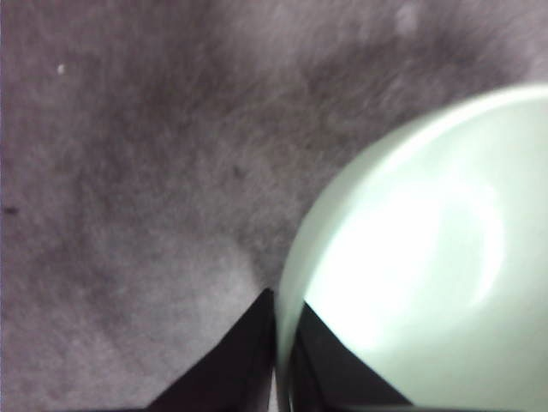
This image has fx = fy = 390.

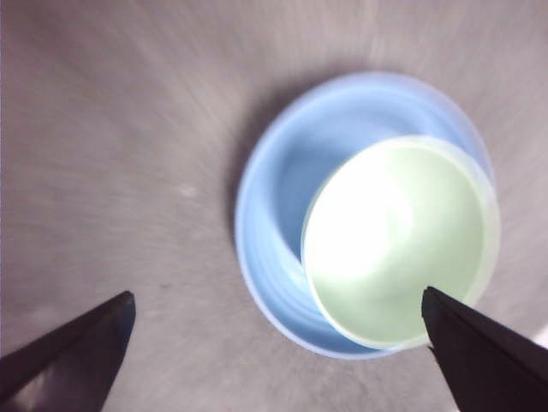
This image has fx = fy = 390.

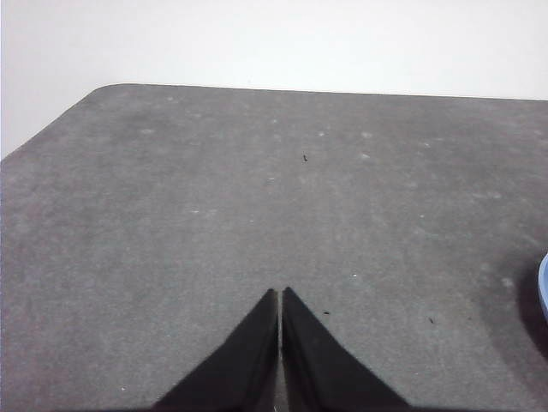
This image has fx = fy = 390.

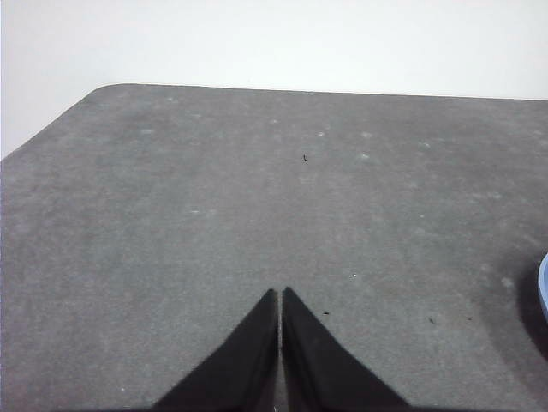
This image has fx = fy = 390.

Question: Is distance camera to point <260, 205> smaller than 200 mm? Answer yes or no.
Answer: No

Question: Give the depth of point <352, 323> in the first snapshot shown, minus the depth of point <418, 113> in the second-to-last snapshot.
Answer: -475 mm

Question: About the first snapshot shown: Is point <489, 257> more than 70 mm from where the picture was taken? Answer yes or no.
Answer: Yes

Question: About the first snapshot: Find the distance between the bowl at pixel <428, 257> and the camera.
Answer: 161 mm

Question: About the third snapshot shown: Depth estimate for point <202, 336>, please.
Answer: 251 mm

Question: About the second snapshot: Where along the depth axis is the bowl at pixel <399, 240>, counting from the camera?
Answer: 304 mm

